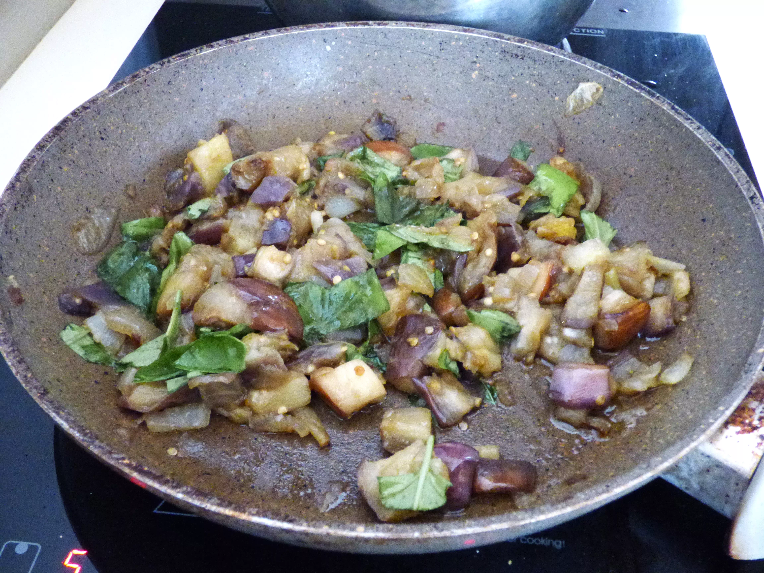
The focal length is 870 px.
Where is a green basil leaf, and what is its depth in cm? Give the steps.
Pixel: (338, 304)
Opposite edges: (299, 312), (383, 294)
Size in pixels = sqrt((383 - 299)^2 + (312 - 294)^2) = 86 px
Physical size: about 3.3 cm
Distance = focal length * physical size / size in pixels = 870 * 3.3 / 86 = 33.4 cm
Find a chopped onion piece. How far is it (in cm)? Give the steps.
Pixel: (178, 419)
Opposite edges: (146, 423), (209, 413)
Size in pixels = sqrt((209 - 146)^2 + (423 - 413)^2) = 64 px
Physical size: about 2.3 cm
Distance = focal length * physical size / size in pixels = 870 * 2.3 / 64 = 31.3 cm
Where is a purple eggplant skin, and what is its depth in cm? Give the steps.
Pixel: (269, 306)
Opposite edges: (231, 279), (302, 334)
Size in pixels = sqrt((302 - 231)^2 + (334 - 279)^2) = 90 px
Physical size: about 3.3 cm
Distance = focal length * physical size / size in pixels = 870 * 3.3 / 90 = 31.9 cm
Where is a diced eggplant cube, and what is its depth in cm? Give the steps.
Pixel: (348, 386)
Opposite edges: (310, 386), (383, 387)
Size in pixels = sqrt((383 - 310)^2 + (387 - 386)^2) = 73 px
Physical size: about 2.7 cm
Distance = focal length * physical size / size in pixels = 870 * 2.7 / 73 = 32.2 cm
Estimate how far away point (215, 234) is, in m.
0.362
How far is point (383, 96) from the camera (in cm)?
42.7
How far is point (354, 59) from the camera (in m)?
0.420
